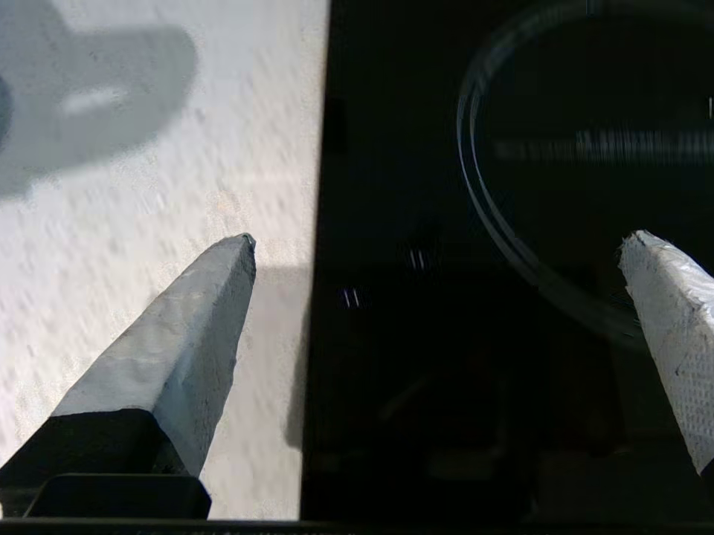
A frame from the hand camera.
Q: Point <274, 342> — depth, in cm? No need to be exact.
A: The camera is 19 centimetres from point <274, 342>.
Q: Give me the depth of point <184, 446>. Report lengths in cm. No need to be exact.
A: I'd estimate 8 centimetres.
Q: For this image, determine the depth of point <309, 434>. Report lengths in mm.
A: The depth is 170 millimetres.
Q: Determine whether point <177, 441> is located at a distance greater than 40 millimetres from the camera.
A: Yes
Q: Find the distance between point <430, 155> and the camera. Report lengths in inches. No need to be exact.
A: Approximately 8 inches.
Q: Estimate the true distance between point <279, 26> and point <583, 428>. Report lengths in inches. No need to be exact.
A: Looks like 9 inches.
